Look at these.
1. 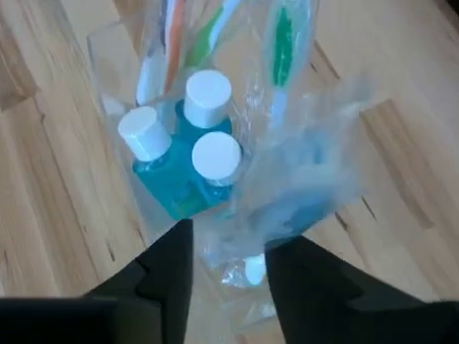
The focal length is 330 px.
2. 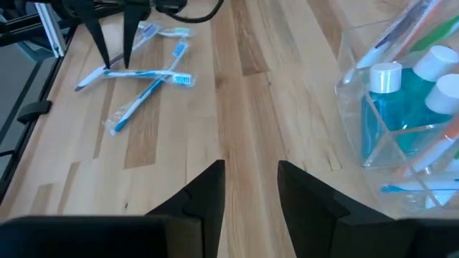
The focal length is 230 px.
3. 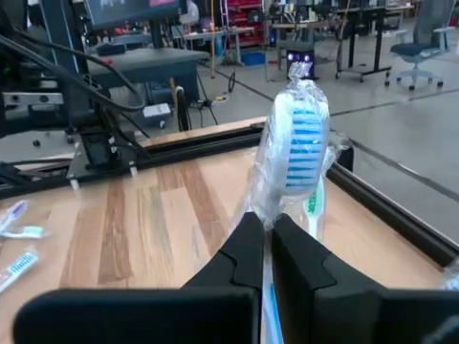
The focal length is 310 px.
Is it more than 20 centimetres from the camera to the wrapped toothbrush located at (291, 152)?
Nope
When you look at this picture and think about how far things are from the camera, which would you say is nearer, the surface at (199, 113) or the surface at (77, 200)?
The surface at (77, 200)
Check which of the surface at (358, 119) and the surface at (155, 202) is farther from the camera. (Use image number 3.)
The surface at (358, 119)
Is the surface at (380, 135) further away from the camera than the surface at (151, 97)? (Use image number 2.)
Nope
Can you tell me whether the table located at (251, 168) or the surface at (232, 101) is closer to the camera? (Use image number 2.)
The table located at (251, 168)
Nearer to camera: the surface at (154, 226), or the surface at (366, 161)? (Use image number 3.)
The surface at (154, 226)
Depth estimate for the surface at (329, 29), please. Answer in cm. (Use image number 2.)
35.6 centimetres
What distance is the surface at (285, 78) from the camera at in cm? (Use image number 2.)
32.6 centimetres
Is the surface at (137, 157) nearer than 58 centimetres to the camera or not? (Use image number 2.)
Yep
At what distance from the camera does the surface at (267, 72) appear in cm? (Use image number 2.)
33.9 centimetres
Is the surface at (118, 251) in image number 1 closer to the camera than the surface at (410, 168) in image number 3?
Yep
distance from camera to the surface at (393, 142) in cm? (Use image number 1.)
24.4 centimetres
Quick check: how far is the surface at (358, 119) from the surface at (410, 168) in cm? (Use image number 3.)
111.6 centimetres
